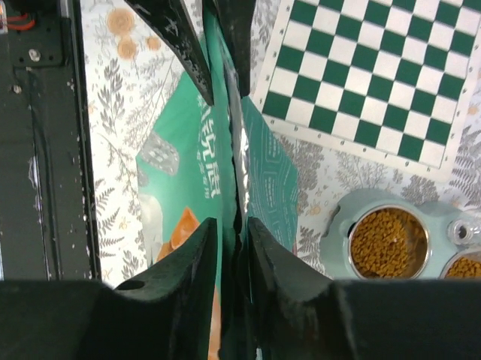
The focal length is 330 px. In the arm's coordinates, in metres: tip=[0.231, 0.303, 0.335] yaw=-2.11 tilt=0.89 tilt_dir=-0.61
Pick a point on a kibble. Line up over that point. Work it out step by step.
Kibble: pixel (382, 245)
Where the gripper would land: (232, 223)
Gap right in the picture ≈ 0.243 m
Gap up in the picture ≈ -0.070 m
Picture right, in the arm's axes = (cos(yaw), sin(yaw)) = (cos(-2.11), sin(-2.11)) = (-0.513, -0.858)
Picture up, in the arm's axes = (-sin(yaw), cos(yaw)) = (0.858, -0.513)
Move = gap right * picture right + gap up * picture up = 0.243 * (-0.513, -0.858) + (-0.070) * (0.858, -0.513) = (-0.185, -0.173) m
Target = tip + move = (0.231, 0.303) + (-0.185, -0.173) = (0.046, 0.130) m
Length of the move = sqrt((-0.185)^2 + (-0.173)^2) = 0.253 m
Lined up to begin with (within 0.02 m)? 0.253 >= 0.02, so no
